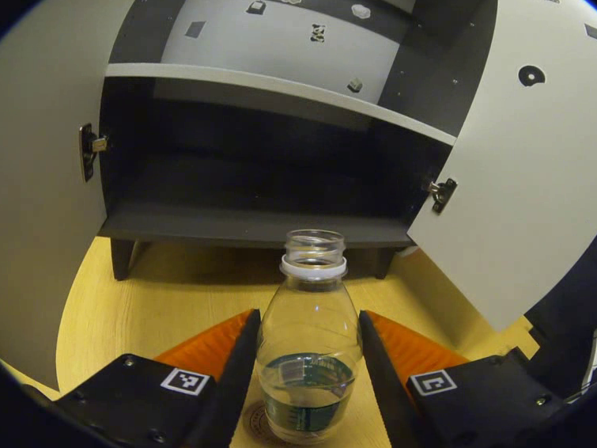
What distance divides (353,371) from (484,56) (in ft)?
1.52

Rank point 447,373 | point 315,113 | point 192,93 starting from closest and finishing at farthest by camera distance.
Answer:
point 447,373 < point 192,93 < point 315,113

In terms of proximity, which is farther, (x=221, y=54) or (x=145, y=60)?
(x=221, y=54)

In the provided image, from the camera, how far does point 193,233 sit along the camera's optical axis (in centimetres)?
26.4

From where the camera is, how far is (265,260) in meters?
0.42

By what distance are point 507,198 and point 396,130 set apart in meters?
0.26

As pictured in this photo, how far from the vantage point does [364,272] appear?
0.45 metres

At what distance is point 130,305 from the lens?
0.895ft

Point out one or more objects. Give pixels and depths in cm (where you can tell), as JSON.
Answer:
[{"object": "white shelf", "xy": [279, 88], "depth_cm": 19.8}, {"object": "brown round coaster", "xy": [256, 422]}, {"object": "cabinet", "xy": [256, 180], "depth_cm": 40.3}, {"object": "clear bottle", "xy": [309, 332]}, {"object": "table", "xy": [153, 307], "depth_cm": 28.4}]

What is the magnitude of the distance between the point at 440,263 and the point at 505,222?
0.375 feet

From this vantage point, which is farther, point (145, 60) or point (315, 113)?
point (315, 113)

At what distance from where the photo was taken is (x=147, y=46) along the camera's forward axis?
0.22 metres

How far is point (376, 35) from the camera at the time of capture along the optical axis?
36.8 cm

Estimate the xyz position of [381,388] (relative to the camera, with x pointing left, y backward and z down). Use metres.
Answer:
(-0.035, -0.086, 0.084)

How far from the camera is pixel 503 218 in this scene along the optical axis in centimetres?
22.1

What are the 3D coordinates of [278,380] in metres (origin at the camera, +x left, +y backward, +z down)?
(0.012, -0.117, 0.100)

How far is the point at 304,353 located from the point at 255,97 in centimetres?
46.2

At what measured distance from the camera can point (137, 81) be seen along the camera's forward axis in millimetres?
246
